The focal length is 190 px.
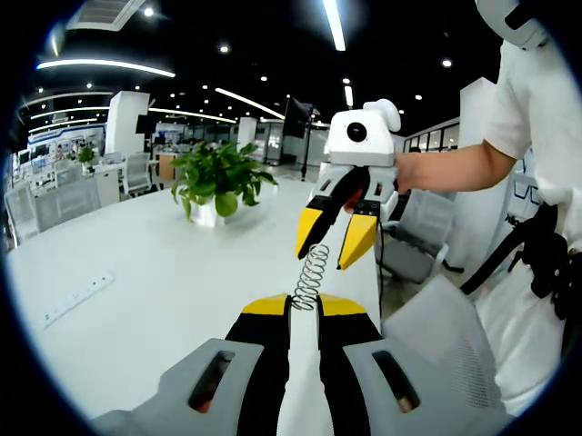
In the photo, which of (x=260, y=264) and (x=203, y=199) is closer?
(x=260, y=264)

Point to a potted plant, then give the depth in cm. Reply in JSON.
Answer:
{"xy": [219, 177], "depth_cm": 54.0}

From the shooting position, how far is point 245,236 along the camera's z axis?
0.62 metres

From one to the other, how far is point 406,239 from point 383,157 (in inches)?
59.49

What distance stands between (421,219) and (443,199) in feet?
0.89

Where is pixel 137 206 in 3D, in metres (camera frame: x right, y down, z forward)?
(-0.764, -0.031, 0.676)

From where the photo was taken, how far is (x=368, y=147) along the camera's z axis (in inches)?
7.58

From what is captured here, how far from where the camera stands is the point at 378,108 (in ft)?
0.62

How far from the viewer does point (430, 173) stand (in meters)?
0.26

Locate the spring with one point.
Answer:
(311,277)

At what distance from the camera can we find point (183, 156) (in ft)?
2.00

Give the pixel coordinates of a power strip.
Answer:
(77, 298)

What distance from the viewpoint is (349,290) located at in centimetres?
42.7

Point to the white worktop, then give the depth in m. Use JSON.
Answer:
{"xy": [183, 273], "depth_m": 0.382}

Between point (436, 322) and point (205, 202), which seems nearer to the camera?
point (436, 322)

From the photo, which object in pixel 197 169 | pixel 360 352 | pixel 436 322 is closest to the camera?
pixel 360 352

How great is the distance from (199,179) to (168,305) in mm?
382

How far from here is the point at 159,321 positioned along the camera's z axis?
0.24 meters

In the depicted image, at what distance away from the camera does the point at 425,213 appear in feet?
4.48

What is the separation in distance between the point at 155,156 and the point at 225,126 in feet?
8.07

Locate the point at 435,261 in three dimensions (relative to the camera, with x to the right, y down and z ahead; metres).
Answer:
(1.021, 0.361, 1.152)
